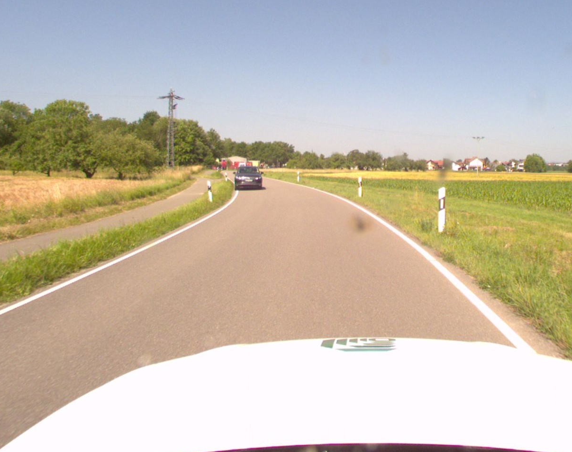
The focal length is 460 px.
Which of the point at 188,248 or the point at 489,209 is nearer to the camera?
the point at 188,248

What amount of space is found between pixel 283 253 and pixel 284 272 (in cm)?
158

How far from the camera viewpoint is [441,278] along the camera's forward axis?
6.03m

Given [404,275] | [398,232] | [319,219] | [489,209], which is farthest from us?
[489,209]

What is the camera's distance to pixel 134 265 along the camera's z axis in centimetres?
822

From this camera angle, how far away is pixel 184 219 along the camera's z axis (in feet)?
49.4

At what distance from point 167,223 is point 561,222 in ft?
48.4

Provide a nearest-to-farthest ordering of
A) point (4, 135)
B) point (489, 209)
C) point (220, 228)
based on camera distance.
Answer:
point (220, 228), point (489, 209), point (4, 135)

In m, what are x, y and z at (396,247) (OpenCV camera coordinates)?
(2.09, 0.38, 8.40)

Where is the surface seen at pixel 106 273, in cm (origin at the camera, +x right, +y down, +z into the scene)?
(-268, 67, 773)

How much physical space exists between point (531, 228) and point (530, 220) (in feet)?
11.0

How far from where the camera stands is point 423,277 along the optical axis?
19.9ft

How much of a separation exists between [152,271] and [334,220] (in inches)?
263

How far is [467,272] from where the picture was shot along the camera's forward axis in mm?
6249

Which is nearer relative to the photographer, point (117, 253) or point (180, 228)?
point (117, 253)

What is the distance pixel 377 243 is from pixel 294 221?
4.68 metres

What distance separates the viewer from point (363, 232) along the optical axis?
1051 cm

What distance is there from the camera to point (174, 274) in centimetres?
722

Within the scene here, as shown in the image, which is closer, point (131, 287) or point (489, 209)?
point (131, 287)

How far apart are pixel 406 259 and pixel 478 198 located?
25.8 m

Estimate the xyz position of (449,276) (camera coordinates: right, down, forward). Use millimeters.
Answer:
(2224, 670, 6077)

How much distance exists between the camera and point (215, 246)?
378 inches

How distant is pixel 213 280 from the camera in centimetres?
674
